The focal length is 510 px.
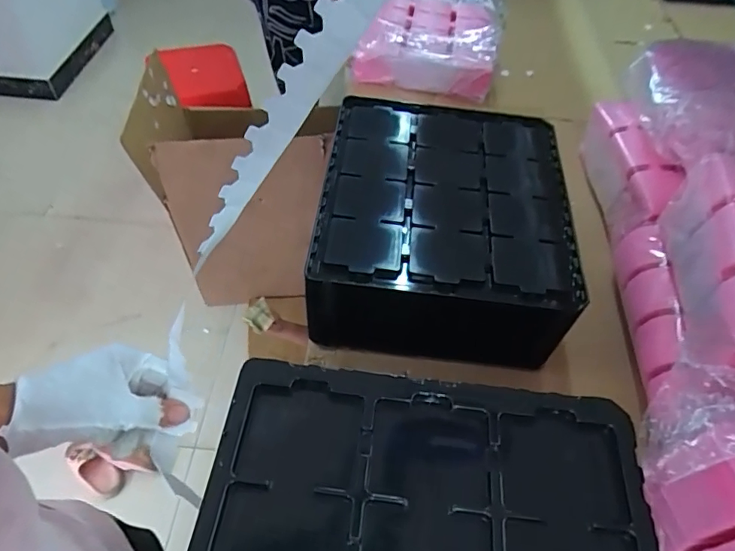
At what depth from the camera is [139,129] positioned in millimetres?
1136

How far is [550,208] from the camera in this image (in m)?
0.701

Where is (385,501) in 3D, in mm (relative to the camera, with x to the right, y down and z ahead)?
(14, 173, 388)

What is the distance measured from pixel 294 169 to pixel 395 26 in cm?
40.6

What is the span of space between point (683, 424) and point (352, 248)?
38.9cm

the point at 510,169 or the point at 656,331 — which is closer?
the point at 656,331

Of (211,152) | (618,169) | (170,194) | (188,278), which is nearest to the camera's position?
(618,169)

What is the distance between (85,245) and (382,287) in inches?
62.09

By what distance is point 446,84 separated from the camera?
43.65 inches

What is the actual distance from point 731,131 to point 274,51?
1.279 m

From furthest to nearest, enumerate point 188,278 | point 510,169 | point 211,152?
point 188,278 > point 211,152 > point 510,169

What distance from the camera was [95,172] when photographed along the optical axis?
201.1cm

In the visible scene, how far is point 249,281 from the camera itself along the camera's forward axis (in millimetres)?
1553

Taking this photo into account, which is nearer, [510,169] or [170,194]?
[510,169]

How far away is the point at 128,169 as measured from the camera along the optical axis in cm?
201.8

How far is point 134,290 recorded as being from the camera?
1.785 meters

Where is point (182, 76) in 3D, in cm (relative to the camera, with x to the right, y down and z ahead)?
(-59.3, -64.1, 162.5)

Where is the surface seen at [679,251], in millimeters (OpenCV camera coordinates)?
(404, -32, 654)

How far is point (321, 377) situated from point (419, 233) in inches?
11.12

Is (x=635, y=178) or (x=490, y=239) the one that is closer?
(x=490, y=239)

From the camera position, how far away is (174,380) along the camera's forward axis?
0.415 m

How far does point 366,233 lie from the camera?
65.1 centimetres

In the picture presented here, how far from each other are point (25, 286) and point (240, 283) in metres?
0.840
